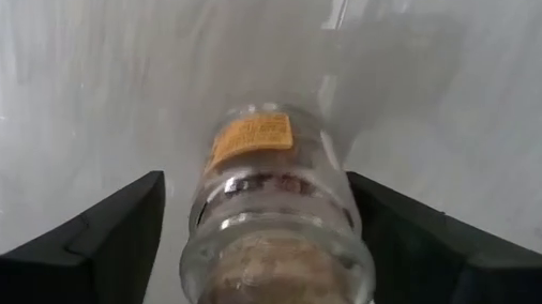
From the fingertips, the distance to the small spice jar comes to 2.1 inches.
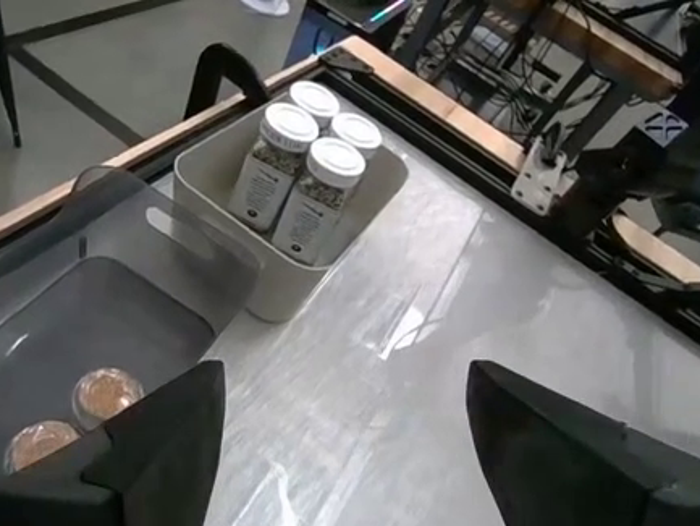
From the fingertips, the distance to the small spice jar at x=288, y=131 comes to 12.7 inches.
